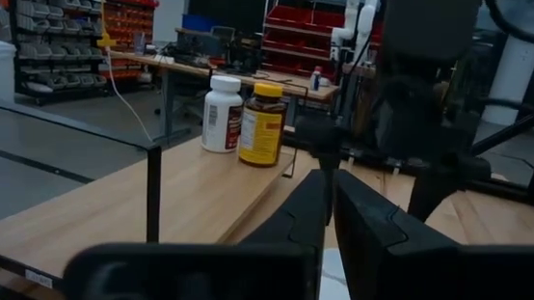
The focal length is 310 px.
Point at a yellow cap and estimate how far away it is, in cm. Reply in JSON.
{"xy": [265, 90], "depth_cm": 50.1}
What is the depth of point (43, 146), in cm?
243.6
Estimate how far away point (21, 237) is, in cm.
28.4
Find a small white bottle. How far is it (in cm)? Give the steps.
Position in the image: (222, 100)
Endpoints: (219, 151), (225, 76)
Apparent span = √((225 - 219)² + (151 - 76)²) = 75 px
Physical span ≈ 13.1 cm
Depth = focal length · physical span / apparent span = 310 · 13.1 / 75 = 54.1 cm
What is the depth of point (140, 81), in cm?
453.4
